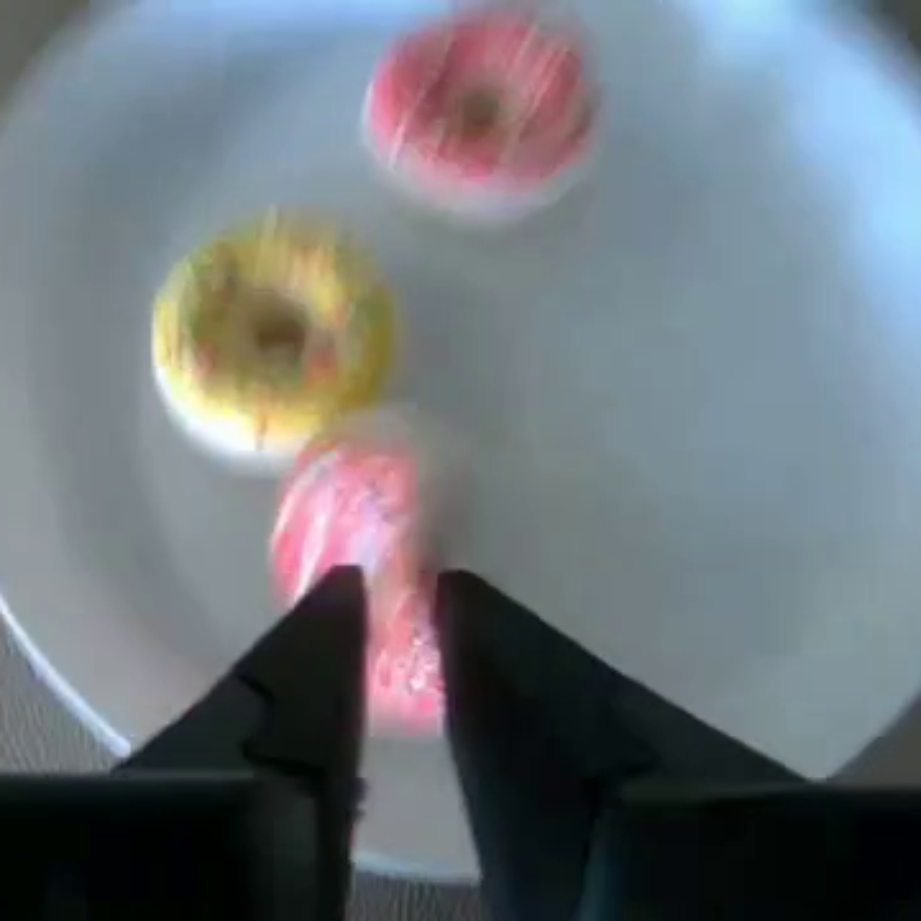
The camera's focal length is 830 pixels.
### A hand sweeping in sideways from the left side of the frame would come level with which one first, the tiny red-pink donut at (497, 52) or the small pink donut at (349, 507)?
The small pink donut.

### Would pulling the tiny yellow donut at (275, 333) toward the tiny red-pink donut at (497, 52) mean dragging it to the right in the image?
Yes.

### If the image were rotated by two quarter turns, would the tiny yellow donut at (275, 333) sit on the left or right?
Right.

